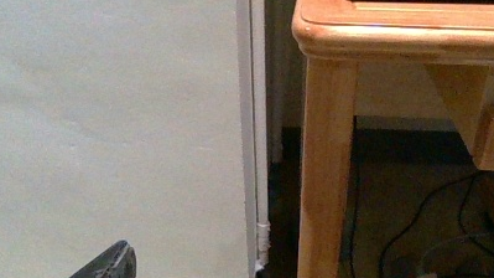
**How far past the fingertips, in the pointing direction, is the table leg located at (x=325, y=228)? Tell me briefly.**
28.3 centimetres or so.

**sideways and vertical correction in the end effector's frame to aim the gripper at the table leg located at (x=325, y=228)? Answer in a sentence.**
Move 2.7 centimetres right and 21.2 centimetres down.

